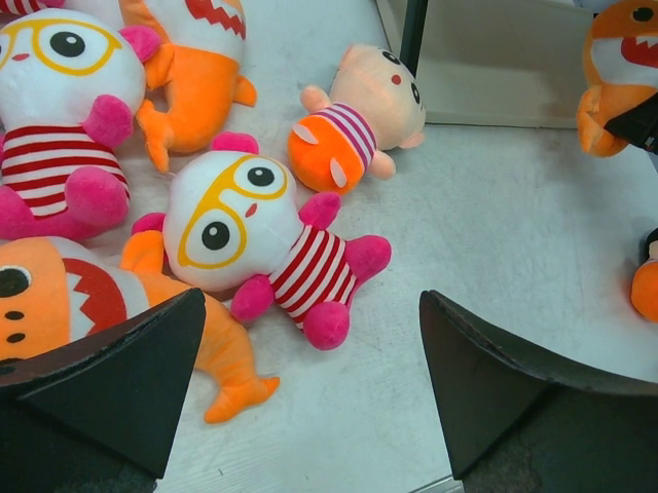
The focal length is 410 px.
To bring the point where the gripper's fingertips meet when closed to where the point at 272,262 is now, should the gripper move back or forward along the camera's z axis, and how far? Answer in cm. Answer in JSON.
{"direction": "forward", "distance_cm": 16.8}

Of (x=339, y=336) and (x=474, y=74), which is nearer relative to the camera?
(x=339, y=336)

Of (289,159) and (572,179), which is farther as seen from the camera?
(572,179)

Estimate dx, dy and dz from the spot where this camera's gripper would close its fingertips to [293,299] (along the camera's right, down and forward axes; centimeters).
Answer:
(-2.2, 2.3, 18.3)

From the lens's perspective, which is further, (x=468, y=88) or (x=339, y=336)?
(x=468, y=88)

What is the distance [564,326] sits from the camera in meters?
0.495

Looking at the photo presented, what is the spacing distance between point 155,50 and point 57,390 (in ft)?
1.152

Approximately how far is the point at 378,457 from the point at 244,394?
0.143 m

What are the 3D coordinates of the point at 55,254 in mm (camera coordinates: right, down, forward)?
(-171, 2, 252)

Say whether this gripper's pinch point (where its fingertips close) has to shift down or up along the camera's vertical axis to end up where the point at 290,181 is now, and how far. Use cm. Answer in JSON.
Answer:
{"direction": "up", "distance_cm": 7.6}

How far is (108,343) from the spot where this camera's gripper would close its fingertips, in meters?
0.074

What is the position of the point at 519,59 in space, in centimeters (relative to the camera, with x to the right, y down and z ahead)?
(28.9, -28.8, 60.0)

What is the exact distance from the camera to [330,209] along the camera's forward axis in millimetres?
344

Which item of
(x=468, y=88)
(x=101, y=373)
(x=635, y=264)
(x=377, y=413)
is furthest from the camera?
(x=635, y=264)

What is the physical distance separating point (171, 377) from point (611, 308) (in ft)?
1.958

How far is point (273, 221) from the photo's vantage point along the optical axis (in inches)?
12.29

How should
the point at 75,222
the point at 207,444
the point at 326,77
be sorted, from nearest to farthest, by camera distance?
the point at 75,222 → the point at 207,444 → the point at 326,77

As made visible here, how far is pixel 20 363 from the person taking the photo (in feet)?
0.265

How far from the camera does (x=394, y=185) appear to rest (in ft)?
1.547

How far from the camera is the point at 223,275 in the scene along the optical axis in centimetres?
31.4

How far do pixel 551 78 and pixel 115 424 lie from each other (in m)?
0.721

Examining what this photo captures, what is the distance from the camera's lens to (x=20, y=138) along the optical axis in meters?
0.284

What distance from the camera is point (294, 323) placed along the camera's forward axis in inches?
14.89

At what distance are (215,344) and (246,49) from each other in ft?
1.107

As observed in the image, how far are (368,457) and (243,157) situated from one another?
284 millimetres

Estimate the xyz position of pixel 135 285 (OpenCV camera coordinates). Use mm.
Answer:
(-131, 23, 276)

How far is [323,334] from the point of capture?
0.318 metres
